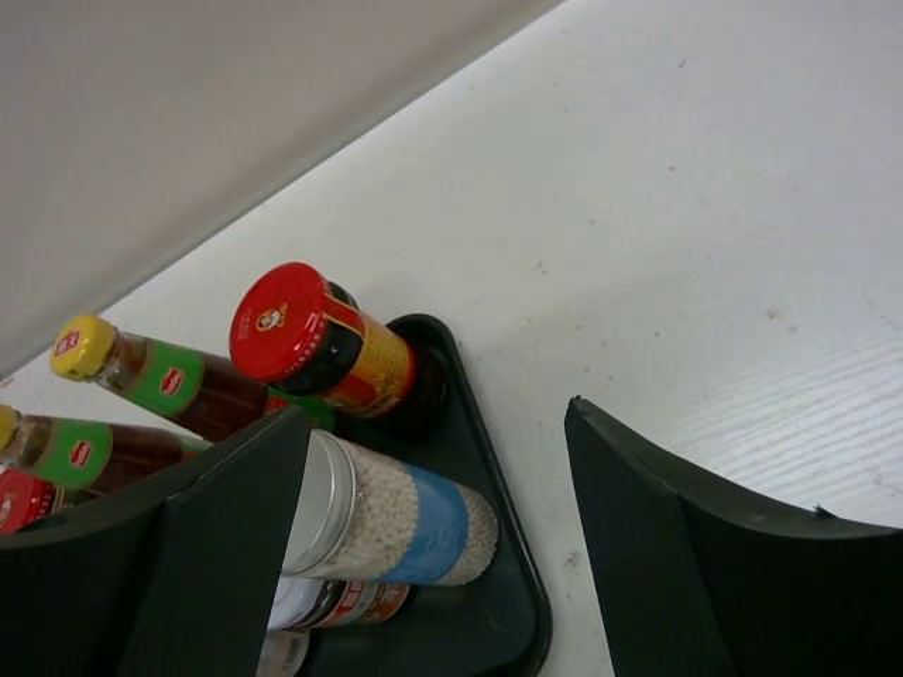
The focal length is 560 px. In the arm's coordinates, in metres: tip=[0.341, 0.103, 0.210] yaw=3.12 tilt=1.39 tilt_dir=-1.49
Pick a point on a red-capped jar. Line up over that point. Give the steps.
Red-capped jar: at (30, 499)
Going straight down, the gripper lands at: (624, 523)
Error right in the image: about -0.318 m
Error up in the image: about 0.024 m
Image right, in the arm's axes = (cos(yaw), sin(yaw)) = (cos(3.12), sin(3.12)) = (-1.000, 0.022)
Image up, in the arm's axes = (-sin(yaw), cos(yaw)) = (-0.022, -1.000)
Move = error right * image right + error up * image up = -0.318 * (-1.000, 0.022) + 0.024 * (-0.022, -1.000) = (0.317, -0.031) m
Target = tip + move = (0.341, 0.103) + (0.317, -0.031) = (0.658, 0.072) m
Length of the move = sqrt(0.317^2 + (-0.031)^2) = 0.319 m
Lined up before the move (within 0.02 m)? 0.319 >= 0.02, so no
